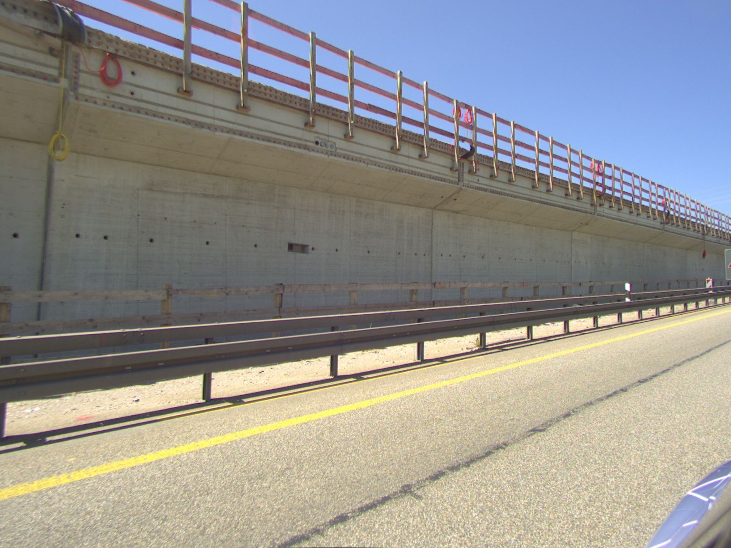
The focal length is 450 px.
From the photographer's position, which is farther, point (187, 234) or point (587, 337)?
point (587, 337)

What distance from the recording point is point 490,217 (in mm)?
16296

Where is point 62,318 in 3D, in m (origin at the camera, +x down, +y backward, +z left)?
(0.61, -6.06, 4.22)

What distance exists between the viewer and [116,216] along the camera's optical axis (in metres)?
7.85

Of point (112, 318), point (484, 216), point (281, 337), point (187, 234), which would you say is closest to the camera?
point (112, 318)

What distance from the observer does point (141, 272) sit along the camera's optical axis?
26.8 feet

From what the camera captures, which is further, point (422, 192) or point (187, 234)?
point (422, 192)

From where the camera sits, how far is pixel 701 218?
32.0m

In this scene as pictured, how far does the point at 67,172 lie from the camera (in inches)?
289

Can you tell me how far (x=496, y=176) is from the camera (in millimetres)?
14611

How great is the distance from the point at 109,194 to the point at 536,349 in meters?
8.47

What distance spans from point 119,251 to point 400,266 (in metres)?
7.44

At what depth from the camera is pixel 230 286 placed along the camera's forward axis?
306 inches

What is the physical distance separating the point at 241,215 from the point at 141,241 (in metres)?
2.11

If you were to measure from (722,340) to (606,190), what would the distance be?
11.4 meters

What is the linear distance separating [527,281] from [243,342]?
33.7ft

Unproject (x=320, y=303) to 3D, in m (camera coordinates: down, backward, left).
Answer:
(0.70, -10.97, 1.12)

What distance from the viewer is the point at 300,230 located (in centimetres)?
1064

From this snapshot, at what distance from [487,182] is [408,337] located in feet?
27.9

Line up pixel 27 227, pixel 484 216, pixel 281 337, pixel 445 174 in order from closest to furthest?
pixel 27 227, pixel 281 337, pixel 445 174, pixel 484 216

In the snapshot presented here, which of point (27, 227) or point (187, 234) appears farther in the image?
point (187, 234)

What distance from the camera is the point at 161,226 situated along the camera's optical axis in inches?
330

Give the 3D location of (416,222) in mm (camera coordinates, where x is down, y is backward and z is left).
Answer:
(-1467, -13496, -1479)
